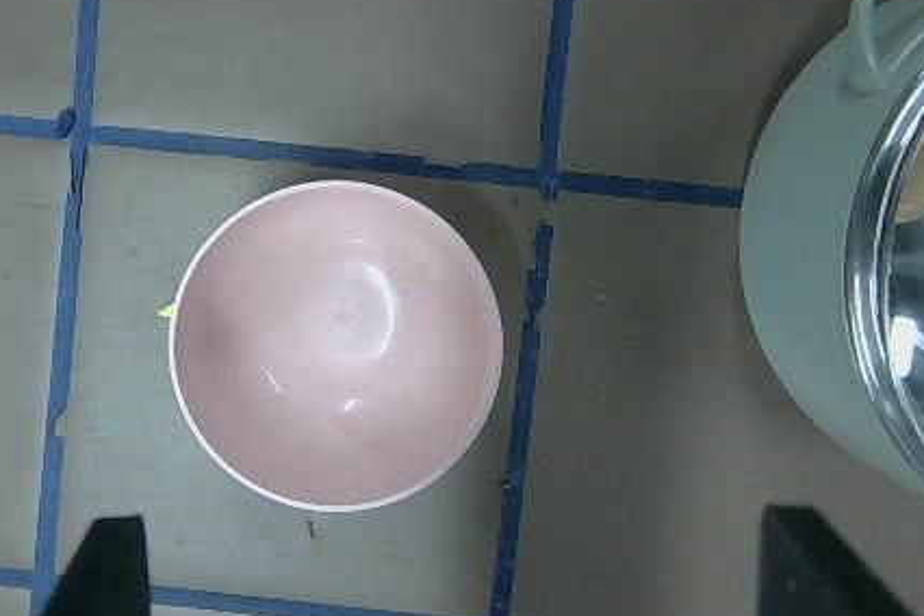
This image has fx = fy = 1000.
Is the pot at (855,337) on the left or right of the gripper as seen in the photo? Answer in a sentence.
For alignment with the pot at (855,337), the direction of travel is right.
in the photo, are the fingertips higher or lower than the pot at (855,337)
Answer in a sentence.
In the photo, the fingertips appear lower than the pot at (855,337).
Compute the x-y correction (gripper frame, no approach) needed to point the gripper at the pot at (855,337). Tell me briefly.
Shift 17.5cm right and 2.7cm down.
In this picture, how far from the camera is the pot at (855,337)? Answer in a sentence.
From the viewpoint of this photo, the pot at (855,337) is 38.6cm away.
